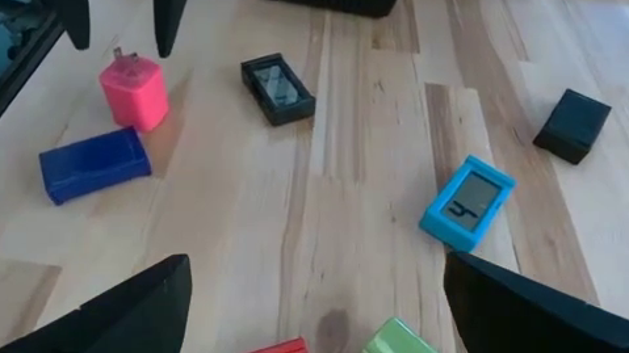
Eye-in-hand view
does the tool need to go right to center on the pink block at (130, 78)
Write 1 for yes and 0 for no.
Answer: 0
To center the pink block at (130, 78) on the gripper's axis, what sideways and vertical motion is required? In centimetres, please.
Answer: 11.6cm left, then 2.9cm up
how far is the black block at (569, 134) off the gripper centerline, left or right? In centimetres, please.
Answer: 19.3cm right
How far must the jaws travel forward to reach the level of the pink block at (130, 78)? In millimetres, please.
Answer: 196mm
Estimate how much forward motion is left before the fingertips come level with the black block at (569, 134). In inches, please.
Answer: 8.1in
